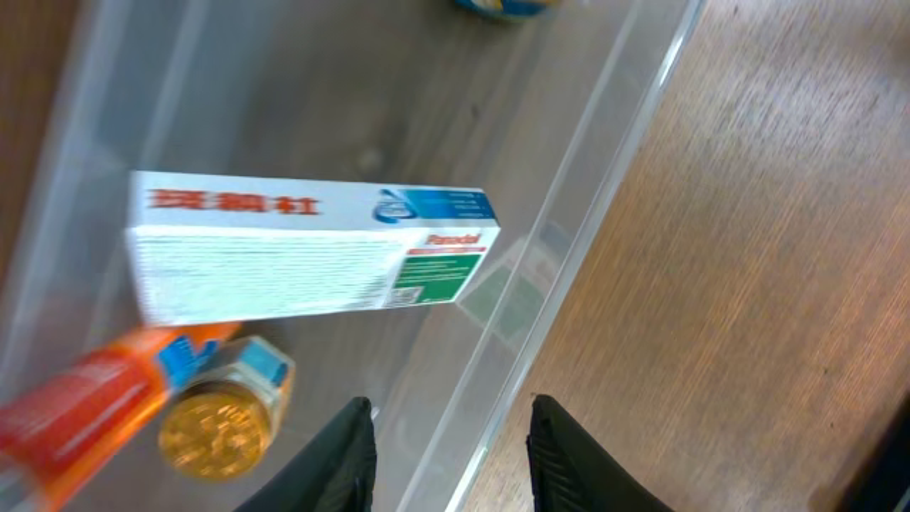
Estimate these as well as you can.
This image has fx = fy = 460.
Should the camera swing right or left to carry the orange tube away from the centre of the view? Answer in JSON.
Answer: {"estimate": "right"}
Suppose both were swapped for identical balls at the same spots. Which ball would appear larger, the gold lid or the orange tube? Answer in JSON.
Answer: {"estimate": "the orange tube"}
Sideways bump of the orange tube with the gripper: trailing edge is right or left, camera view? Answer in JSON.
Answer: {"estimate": "right"}
